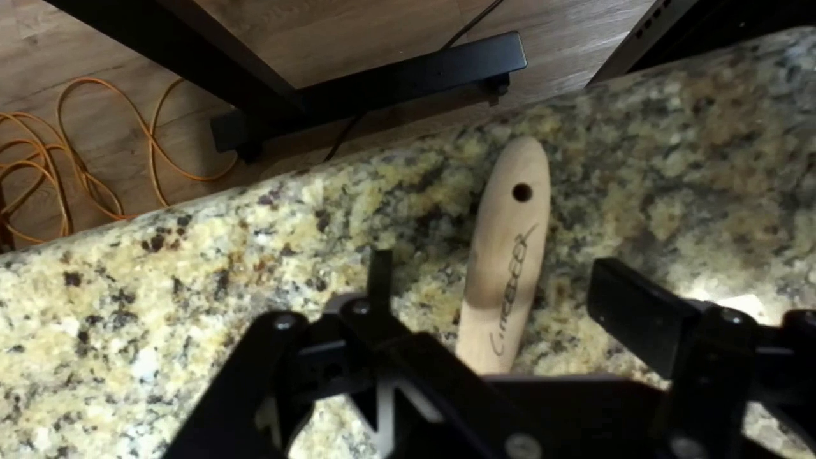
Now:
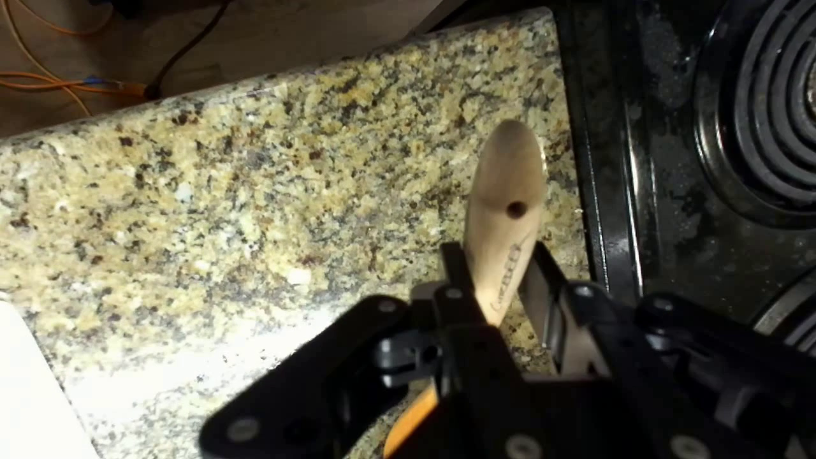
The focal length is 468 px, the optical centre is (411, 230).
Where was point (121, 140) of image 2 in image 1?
[66, 277]
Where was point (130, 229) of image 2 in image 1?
[57, 426]
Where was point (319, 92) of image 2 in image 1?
[377, 192]
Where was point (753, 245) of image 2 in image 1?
out of view
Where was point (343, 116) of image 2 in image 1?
[418, 234]
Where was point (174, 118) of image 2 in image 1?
[146, 242]
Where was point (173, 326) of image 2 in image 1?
out of view
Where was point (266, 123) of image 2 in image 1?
[286, 248]
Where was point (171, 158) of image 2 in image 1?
[133, 306]
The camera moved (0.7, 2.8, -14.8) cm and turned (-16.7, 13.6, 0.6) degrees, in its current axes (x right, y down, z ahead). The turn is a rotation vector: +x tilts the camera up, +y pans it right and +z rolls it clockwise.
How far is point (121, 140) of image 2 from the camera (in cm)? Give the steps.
Match in image 1: (66, 277)
Lens distortion: small
With the camera's turn undone = (66, 277) rotated by (16.7, -13.6, -0.6) degrees = (-154, 138)
Disparity in x = -154 - 121 = -275 px
Pixels from centre = -154 - 411 = -565 px
Depth = (focal length · move right - pixels from centre · move ahead) / disparity = (468 · 0.7 - (-565) · (-14.8)) / (-275) = (327.6 - 8362) / (-275) = -8034.4 / (-275) = 29.2 cm
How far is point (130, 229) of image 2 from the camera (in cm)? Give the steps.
Match in image 1: (57, 426)
Lens distortion: small
With the camera's turn undone = (57, 426) rotated by (16.7, -13.6, -0.6) degrees = (-112, 311)
Disparity in x = -112 - 130 = -242 px
Pixels from centre = -112 - 411 = -523 px
Depth = (focal length · move right - pixels from centre · move ahead) / disparity = (468 · 0.7 - (-523) · (-14.8)) / (-242) = (327.6 - 7740.4) / (-242) = -7412.8 / (-242) = 30.6 cm
